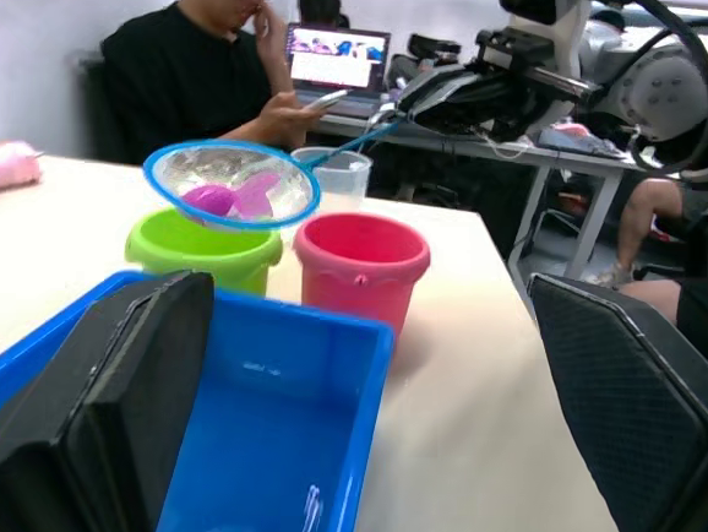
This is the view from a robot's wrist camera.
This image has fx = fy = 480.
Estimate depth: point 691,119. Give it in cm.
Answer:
32.6 centimeters
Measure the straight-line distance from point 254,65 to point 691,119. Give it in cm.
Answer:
96.0 centimeters
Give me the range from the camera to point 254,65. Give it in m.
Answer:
1.089 meters
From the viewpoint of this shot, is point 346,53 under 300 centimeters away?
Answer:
Yes
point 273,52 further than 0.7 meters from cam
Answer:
Yes
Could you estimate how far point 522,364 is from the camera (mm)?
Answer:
433 millimeters
